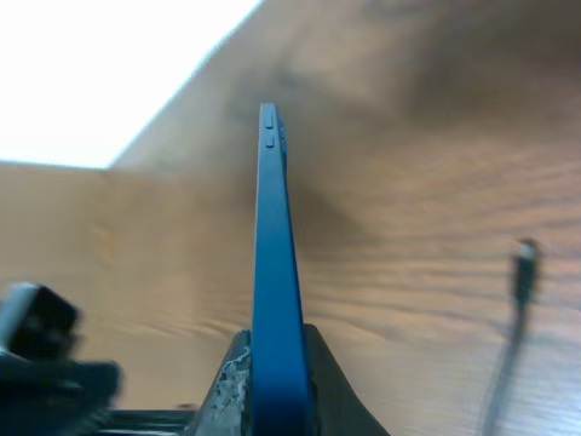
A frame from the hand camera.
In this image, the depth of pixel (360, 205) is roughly 12.1 in.
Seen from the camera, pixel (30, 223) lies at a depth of 28.7 in.
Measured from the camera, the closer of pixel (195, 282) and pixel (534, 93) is pixel (534, 93).
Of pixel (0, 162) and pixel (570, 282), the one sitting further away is pixel (0, 162).
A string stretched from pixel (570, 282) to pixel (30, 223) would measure 32.7 in.
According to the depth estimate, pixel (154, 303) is 23.6 in from the camera.
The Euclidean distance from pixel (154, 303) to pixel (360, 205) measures 16.5 in.
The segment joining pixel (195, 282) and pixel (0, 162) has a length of 20.3 in.
